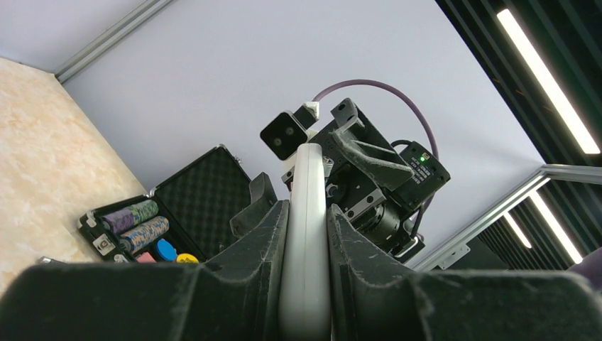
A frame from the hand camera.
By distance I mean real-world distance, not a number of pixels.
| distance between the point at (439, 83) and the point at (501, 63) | 198.3 cm. |
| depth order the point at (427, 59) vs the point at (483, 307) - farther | The point at (427, 59). |
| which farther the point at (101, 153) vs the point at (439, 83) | The point at (439, 83). |
